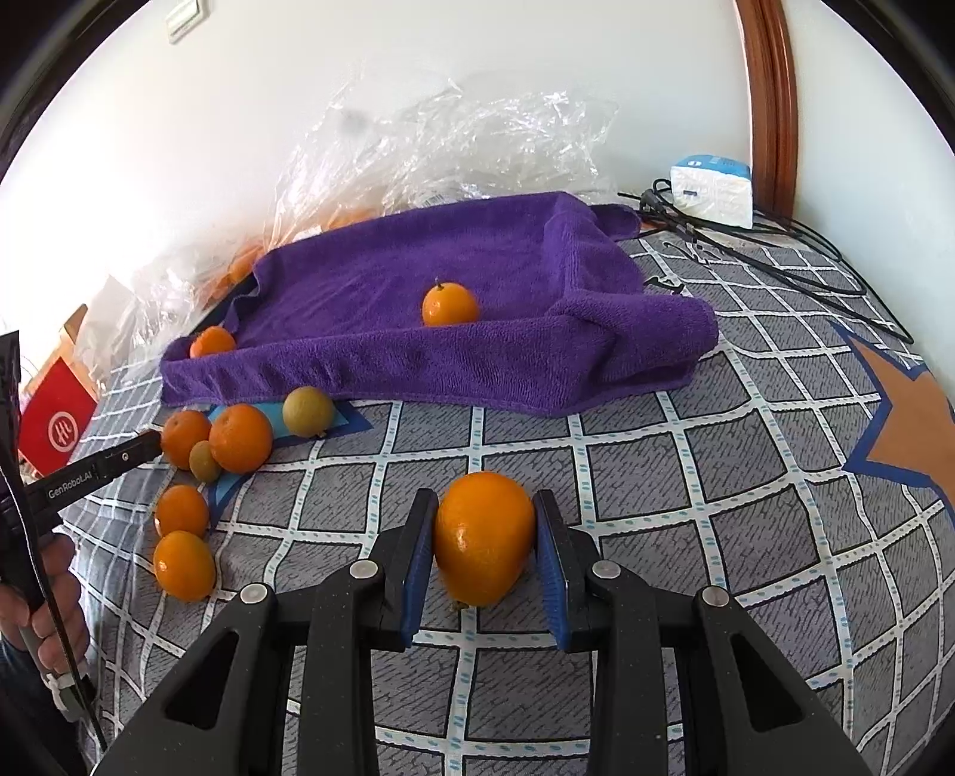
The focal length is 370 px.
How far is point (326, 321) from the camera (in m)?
0.26
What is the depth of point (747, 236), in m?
0.26
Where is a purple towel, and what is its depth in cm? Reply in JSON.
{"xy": [568, 332], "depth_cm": 14.2}
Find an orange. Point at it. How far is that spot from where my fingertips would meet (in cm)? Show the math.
Where the fingertips would meet: at (488, 507), depth ≈ 12.9 cm
Orange: at (485, 523), depth ≈ 9.7 cm
Ahead = object depth - fingertip depth = 9.7 - 12.9 = -3.2 cm
Right of the fingertips ≈ -0.1 cm
Down from the fingertips ≈ -0.5 cm
Straight-line distance = √(ahead² + right² + down²) = √((-3.2)² + (-0.1)² + (-0.5)²) = 3.2 cm
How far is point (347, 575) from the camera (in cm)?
7.3
